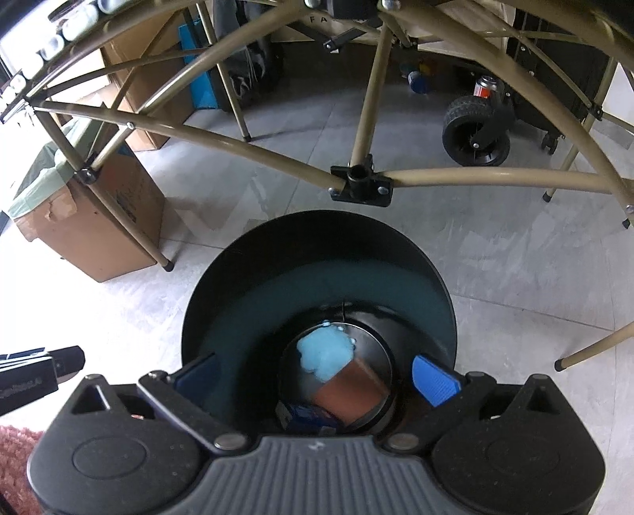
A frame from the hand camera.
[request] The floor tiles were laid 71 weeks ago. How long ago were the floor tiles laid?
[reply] 71 weeks ago
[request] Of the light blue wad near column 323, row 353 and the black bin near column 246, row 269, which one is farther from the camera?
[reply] The light blue wad
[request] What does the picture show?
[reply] A gripper is held over a round black bin with a few blue and brown items inside, on a grey tiled floor beneath a frame of tan metal tubes, with cardboard boxes and a black wheel nearby.
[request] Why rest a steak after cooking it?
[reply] Resting helps the meat hold on to its juices when it is cut.
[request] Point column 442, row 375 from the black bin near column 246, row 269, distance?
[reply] Approximately 225 millimetres
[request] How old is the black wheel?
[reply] Can't tell from the photo
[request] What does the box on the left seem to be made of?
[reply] Brown cardboard
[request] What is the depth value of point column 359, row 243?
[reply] Approximately 286 millimetres
